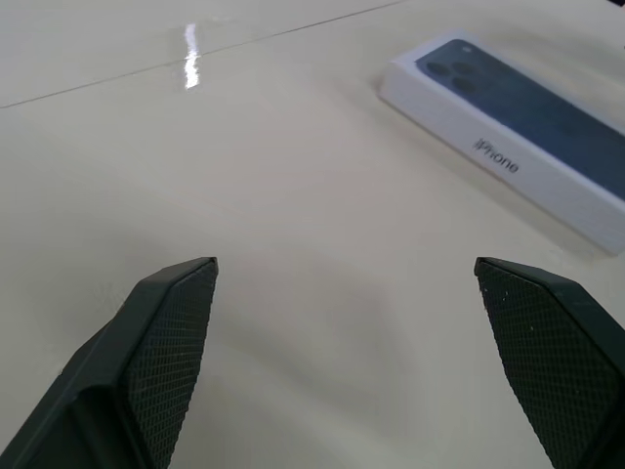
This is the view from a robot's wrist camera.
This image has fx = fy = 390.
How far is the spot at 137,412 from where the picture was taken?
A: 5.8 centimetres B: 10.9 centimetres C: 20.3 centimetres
A
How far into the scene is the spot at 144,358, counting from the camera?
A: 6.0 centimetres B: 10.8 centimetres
A
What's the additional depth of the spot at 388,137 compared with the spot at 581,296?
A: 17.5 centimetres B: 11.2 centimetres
A
